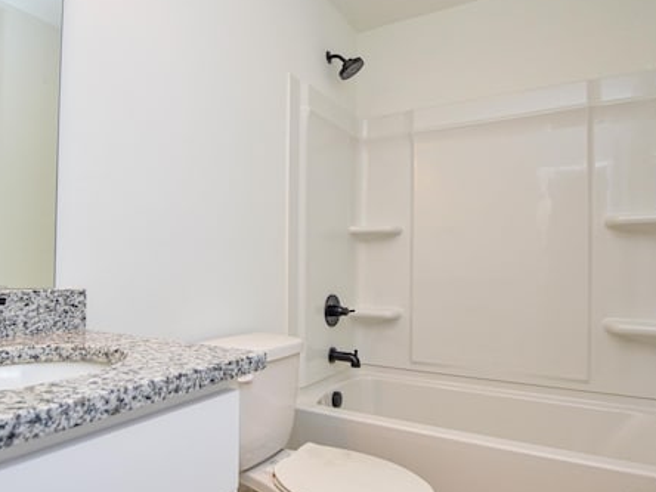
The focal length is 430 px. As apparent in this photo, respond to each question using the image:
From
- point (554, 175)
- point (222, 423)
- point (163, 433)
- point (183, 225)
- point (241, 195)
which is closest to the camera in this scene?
point (163, 433)

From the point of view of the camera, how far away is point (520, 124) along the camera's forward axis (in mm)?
2226

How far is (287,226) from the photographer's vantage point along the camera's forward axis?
1911 millimetres

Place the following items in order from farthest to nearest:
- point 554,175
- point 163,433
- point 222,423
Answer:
point 554,175 > point 222,423 > point 163,433

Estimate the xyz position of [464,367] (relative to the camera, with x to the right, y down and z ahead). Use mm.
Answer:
(695, 626, 2239)

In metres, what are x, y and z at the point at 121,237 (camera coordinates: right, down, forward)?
(-0.58, -0.02, 1.18)

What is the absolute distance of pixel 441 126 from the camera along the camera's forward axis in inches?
93.7

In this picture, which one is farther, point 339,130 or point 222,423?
point 339,130

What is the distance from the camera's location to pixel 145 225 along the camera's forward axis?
1257 mm

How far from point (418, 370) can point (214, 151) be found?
5.15ft

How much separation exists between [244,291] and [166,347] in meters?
0.90

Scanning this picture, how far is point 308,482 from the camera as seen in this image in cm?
121

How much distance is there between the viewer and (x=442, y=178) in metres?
2.37

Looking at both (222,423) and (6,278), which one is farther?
(6,278)

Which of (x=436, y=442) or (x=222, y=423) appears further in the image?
(x=436, y=442)

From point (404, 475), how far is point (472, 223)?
4.57 ft

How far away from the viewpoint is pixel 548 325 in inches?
82.9

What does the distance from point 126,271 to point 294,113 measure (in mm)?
1136

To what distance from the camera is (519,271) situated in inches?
86.0

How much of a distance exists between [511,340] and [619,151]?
979 mm

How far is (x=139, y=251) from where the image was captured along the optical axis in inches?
48.5

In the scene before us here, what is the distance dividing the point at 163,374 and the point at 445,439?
1.24m

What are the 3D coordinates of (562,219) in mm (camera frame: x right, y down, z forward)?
(1096, -120, 2123)
